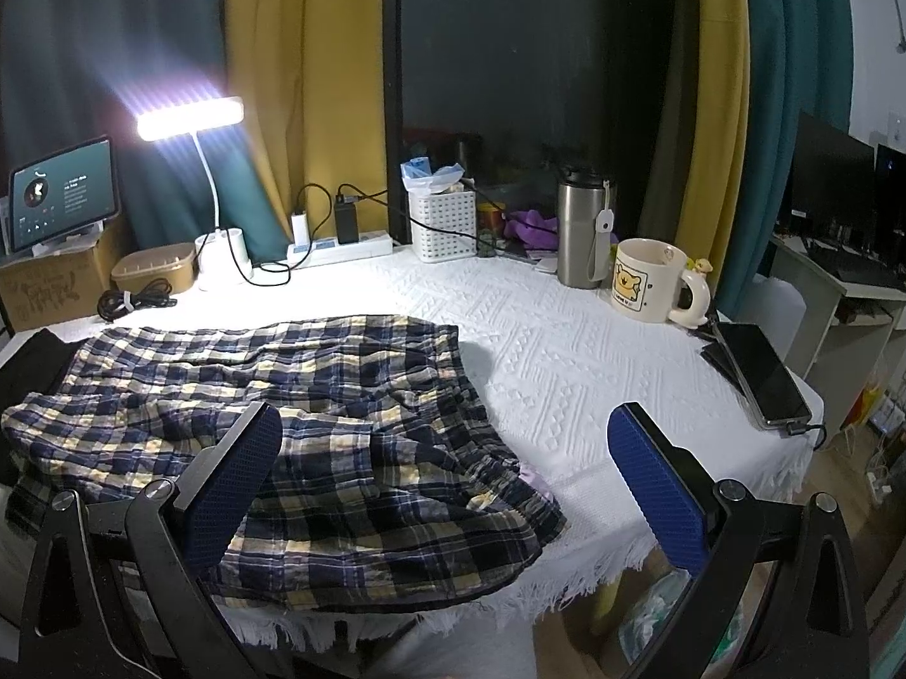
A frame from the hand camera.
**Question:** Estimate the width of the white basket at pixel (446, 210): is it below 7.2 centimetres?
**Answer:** no

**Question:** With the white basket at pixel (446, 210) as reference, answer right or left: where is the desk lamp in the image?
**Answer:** left

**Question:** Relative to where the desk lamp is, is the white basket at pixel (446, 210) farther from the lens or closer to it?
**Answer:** farther

